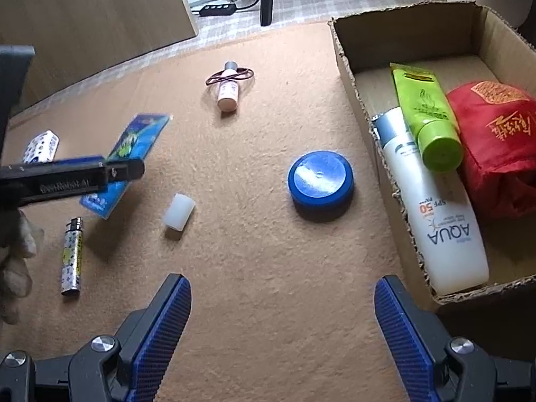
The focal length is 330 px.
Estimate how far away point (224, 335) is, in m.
0.211
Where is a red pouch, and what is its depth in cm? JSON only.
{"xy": [511, 145], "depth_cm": 17.2}
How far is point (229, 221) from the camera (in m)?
0.259
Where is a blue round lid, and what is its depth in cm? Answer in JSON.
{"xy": [321, 179], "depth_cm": 24.3}
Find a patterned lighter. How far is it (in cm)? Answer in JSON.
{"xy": [72, 256], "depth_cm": 26.8}
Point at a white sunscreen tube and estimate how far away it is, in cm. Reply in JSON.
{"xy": [437, 219], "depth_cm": 18.1}
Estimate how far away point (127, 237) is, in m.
0.276
